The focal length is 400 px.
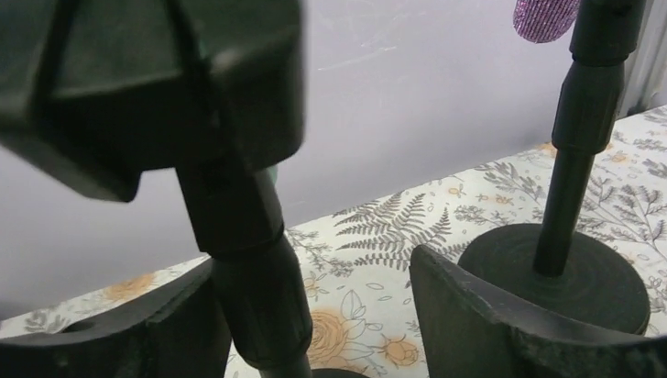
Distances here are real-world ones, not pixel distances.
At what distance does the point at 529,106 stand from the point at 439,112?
11.6 centimetres

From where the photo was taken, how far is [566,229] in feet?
0.72

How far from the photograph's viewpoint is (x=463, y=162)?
0.45 meters

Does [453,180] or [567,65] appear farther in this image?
[567,65]

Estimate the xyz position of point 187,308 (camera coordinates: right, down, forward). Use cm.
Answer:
(-3.4, 2.8, 9.1)

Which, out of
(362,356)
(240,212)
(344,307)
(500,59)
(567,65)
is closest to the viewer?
(240,212)

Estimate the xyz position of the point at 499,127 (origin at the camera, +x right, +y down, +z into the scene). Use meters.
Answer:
(0.184, -0.068, 0.442)

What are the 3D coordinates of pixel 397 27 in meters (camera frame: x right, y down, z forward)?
(0.055, -0.140, 0.350)

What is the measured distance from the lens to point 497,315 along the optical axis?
0.262 ft

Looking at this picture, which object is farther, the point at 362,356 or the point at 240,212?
the point at 362,356

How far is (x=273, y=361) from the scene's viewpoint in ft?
0.36

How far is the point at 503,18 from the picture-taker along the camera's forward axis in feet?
1.25

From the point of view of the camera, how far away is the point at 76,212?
33.1 centimetres

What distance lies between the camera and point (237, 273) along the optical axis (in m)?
0.09

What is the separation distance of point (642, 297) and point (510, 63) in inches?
10.36

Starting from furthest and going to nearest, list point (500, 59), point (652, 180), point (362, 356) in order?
point (500, 59) → point (652, 180) → point (362, 356)

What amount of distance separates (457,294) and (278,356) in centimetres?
5.2

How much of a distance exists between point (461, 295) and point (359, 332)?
0.563 ft

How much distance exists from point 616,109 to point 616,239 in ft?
0.50

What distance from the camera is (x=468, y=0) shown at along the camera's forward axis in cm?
36.1

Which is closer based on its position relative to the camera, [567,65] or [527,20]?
[527,20]

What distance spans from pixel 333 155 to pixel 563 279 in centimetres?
22.2

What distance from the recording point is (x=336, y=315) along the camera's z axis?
0.864 ft
